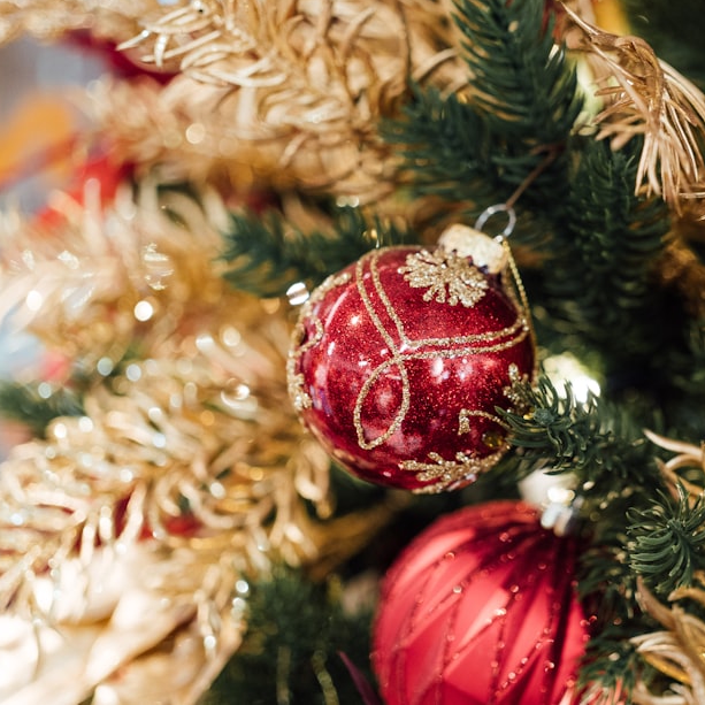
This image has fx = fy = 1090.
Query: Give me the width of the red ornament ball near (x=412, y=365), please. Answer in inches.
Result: The red ornament ball near (x=412, y=365) is approximately 3.1 inches in width.
